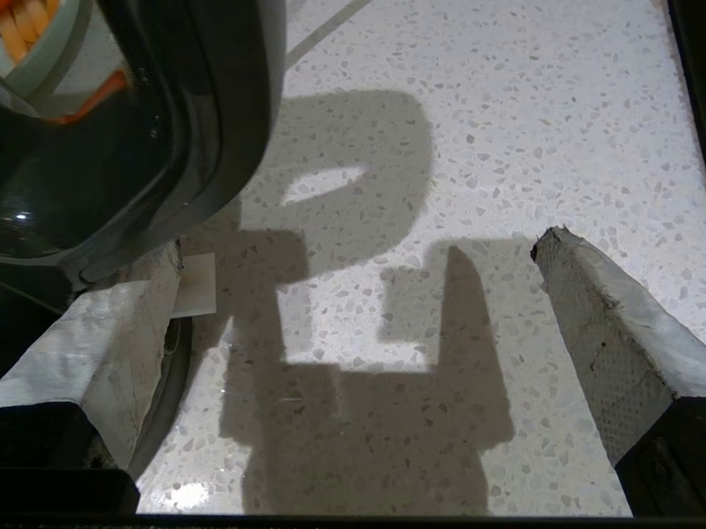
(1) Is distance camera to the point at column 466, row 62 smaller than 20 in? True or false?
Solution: True.
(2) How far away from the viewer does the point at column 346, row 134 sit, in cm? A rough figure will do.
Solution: Around 21 cm.
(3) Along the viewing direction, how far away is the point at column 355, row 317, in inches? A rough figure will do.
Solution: Around 7 in.
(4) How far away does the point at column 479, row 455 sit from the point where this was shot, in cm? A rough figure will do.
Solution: Around 16 cm.
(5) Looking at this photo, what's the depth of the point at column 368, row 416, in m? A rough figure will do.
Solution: Around 0.16 m.
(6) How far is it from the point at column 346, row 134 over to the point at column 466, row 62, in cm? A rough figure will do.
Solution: Around 7 cm.
